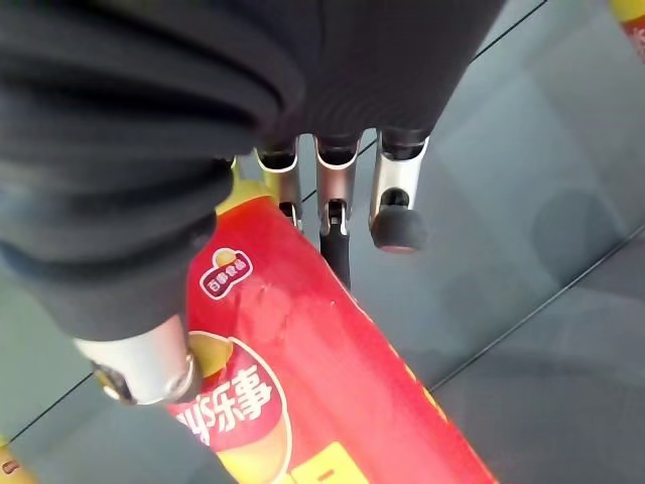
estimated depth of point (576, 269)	316 mm
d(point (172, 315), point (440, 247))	283 mm
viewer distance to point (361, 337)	107 mm
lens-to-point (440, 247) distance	306 mm
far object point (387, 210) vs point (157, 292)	Point (387, 210)
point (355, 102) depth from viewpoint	75 mm
